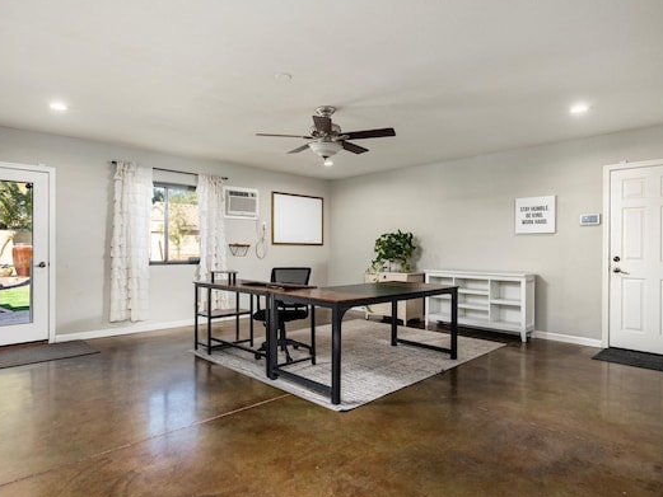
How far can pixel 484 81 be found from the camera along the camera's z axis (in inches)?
134

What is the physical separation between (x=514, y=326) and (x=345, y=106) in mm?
3588

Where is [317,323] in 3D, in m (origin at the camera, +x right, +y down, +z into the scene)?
(-0.22, 1.13, 6.18)

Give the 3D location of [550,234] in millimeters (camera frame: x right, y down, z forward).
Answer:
(2851, -185, 5499)

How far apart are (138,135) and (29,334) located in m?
2.68

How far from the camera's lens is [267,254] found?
714cm

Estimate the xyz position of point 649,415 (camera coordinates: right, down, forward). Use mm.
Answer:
(2241, 1177, 3016)

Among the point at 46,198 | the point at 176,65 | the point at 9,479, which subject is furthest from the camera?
the point at 46,198

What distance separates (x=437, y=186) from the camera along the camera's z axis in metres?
6.65

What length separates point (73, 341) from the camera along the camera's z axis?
4903 millimetres

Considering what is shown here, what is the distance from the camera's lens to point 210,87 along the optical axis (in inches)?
135

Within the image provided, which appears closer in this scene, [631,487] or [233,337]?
[631,487]

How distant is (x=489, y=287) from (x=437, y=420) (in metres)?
3.17

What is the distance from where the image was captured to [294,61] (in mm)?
2988

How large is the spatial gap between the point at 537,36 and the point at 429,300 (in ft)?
14.0

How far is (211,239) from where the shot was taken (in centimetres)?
616

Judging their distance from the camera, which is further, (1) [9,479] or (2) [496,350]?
(2) [496,350]

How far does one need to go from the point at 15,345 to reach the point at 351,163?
5.07m

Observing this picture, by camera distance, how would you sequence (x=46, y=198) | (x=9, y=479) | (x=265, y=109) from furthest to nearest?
(x=46, y=198) → (x=265, y=109) → (x=9, y=479)

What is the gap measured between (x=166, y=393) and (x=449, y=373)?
252 centimetres

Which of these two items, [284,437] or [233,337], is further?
[233,337]

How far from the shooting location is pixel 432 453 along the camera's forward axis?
2.41 metres

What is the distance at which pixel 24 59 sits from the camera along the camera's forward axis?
9.43 ft
